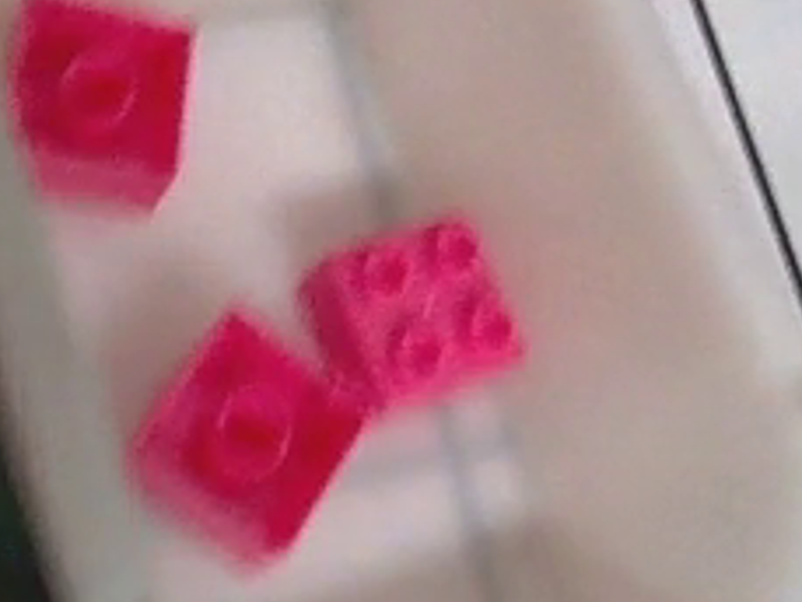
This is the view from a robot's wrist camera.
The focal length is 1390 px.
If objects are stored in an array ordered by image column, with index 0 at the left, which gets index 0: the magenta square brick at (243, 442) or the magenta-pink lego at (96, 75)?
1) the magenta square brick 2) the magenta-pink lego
2)
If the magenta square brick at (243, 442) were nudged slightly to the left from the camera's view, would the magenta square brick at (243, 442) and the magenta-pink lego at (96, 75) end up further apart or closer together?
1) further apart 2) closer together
2)
